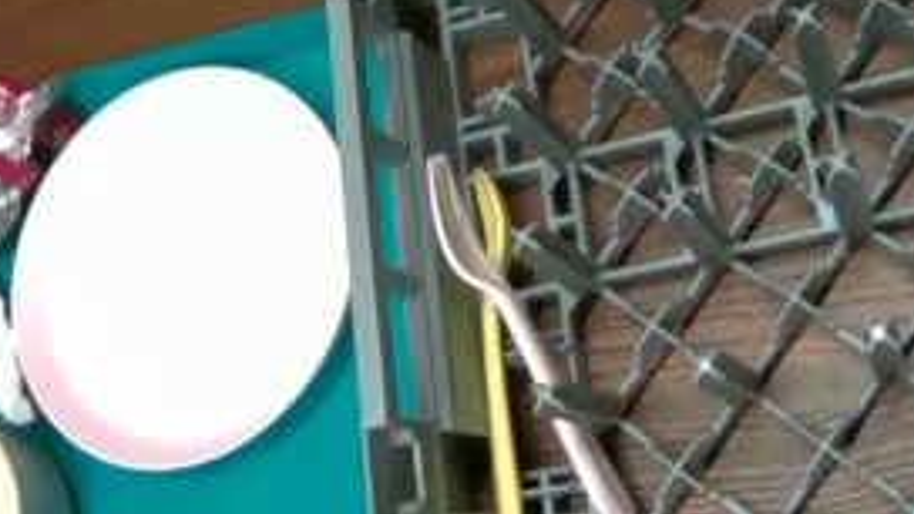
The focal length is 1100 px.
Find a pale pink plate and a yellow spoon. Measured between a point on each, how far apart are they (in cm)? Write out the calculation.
Pale pink plate: pixel (183, 277), depth ≈ 51.2 cm
Yellow spoon: pixel (482, 179), depth ≈ 44.3 cm
Gap in the image plane ≈ 15.0 cm
Depth gap = 51.2 - 44.3 = 6.9 cm
Total distance = √(gap in the image plane² + depth gap²) = √(15.0² + 6.9²) = 16.5 cm
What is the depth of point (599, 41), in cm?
46.7
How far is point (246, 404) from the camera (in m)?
0.48
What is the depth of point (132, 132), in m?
0.53
